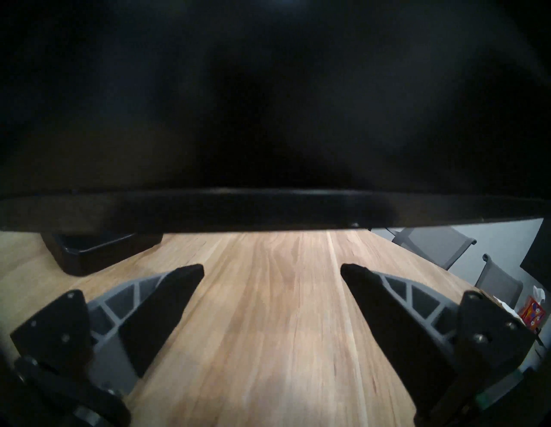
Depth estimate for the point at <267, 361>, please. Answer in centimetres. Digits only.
13.8
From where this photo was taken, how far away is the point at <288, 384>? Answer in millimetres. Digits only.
127
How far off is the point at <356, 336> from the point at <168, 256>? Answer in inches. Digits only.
7.9
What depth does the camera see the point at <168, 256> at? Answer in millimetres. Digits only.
188
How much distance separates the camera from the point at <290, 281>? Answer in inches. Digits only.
9.4
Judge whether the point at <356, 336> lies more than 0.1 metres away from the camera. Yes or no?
yes
